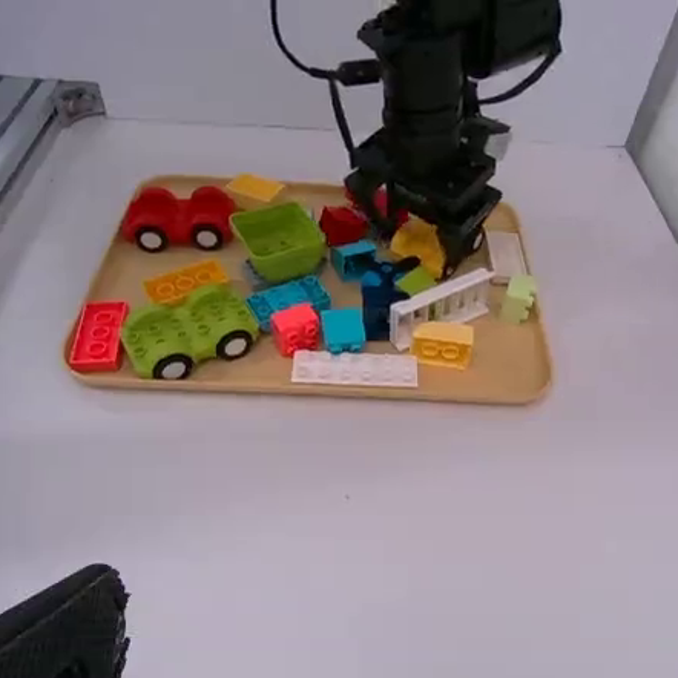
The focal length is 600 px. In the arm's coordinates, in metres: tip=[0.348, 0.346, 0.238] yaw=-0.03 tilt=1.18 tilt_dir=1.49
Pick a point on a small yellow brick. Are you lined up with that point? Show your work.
Small yellow brick: at (442, 345)
Spot straight below the gripper: below the picture
Error right in the picture ≈ 0.052 m
Error up in the picture ≈ 0.297 m
Picture right, in the arm's axes = (cos(yaw), sin(yaw)) = (cos(-0.03), sin(-0.03)) = (1.000, -0.030)
Picture up, in the arm's axes = (-sin(yaw), cos(yaw)) = (0.030, 1.000)
Move = error right × picture right + error up × picture up = 0.052 × (1.000, -0.030) + 0.297 × (0.030, 1.000) = (0.061, 0.295) m
New position = tip + move = (0.348, 0.346) + (0.061, 0.295) = (0.409, 0.641) m
Length of the move = √(0.061² + 0.295²) = 0.301 m
Lined up (within 0.02 m)? 0.301 ≥ 0.02, so no
